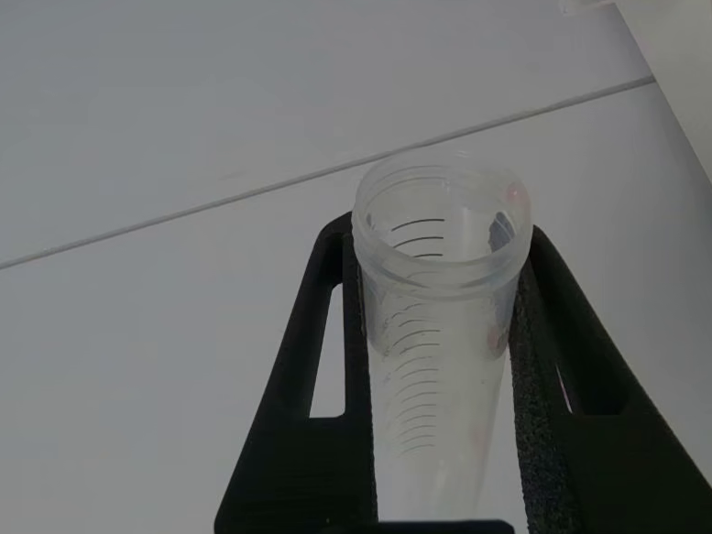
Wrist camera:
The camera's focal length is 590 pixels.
* **the spot at pixel (x=636, y=478) z-depth (centimetres):** 7
* **the spot at pixel (x=91, y=107) z-depth (centimetres):** 49
* **the spot at pixel (x=138, y=339) z-depth (centimetres):** 40
* **the spot at pixel (x=624, y=353) z-depth (centimetres):** 33
* **the spot at pixel (x=653, y=104) z-depth (centimetres):** 38
* **the spot at pixel (x=491, y=2) z-depth (centimetres):** 44
* **depth to the spot at pixel (x=651, y=141) (centimetres):** 37
* **measured distance the spot at pixel (x=138, y=339) to the spot at pixel (x=491, y=2) (centimetres):** 36
